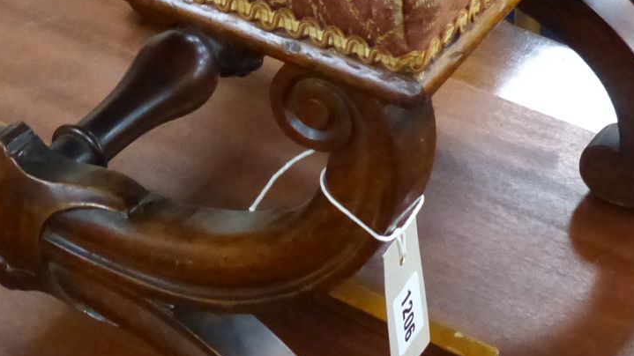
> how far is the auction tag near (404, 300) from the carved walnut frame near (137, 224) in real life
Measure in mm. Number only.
134
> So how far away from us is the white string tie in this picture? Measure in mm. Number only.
1018
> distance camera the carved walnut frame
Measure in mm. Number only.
1107
